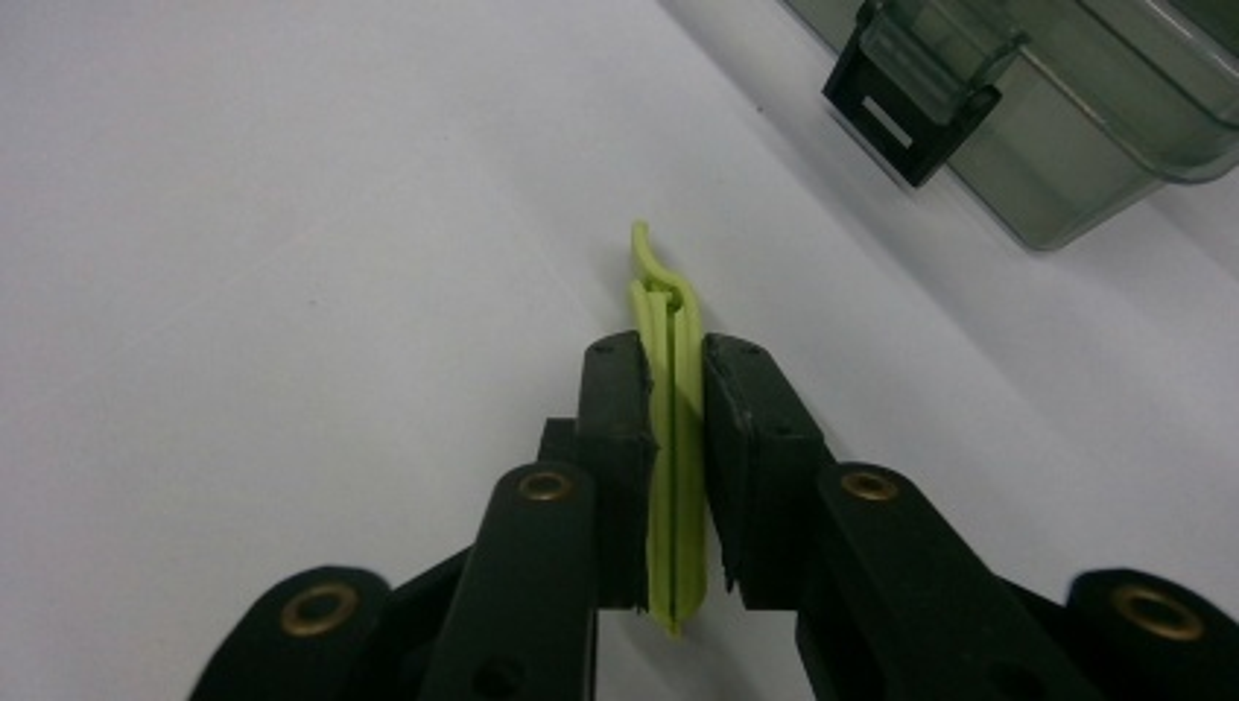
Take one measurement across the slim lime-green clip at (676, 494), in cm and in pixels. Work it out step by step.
Physical size ≈ 5.0 cm
Endpoints: (662, 268), (685, 621)
Size in the image = √((685 - 662)² + (621 - 268)²) = 354 px
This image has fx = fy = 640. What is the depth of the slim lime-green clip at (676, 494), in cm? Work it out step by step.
Distance = focal length · physical size / size in the image = 640 · 5.0 / 354 = 9.0 cm
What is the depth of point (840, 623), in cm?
6.8
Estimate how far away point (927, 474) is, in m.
0.110
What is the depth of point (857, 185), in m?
0.125
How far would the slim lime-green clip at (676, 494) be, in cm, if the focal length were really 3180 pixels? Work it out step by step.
Distance = focal length · physical size / size in the image = 3180 · 5.0 / 354 = 44.9 cm
